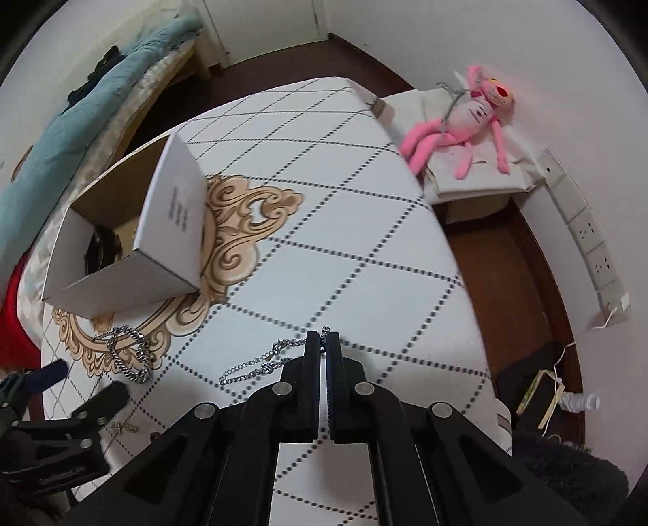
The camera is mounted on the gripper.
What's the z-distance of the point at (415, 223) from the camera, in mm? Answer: 170 mm
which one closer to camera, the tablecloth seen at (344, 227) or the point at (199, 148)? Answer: the tablecloth seen at (344, 227)
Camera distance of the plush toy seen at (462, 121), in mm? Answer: 472 mm
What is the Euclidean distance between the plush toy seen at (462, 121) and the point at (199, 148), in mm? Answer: 602 mm
